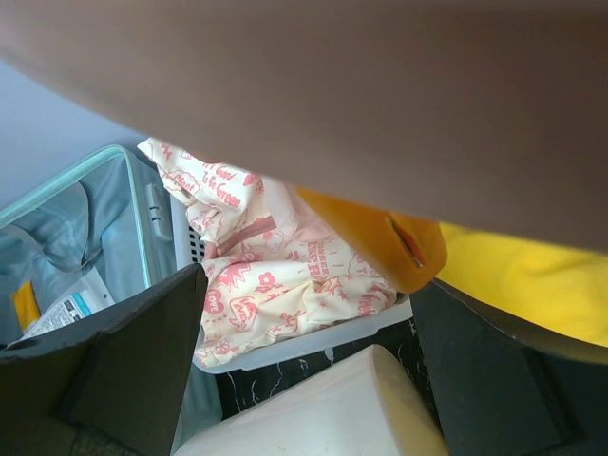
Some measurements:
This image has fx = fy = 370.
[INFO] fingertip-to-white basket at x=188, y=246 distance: 32.7 cm
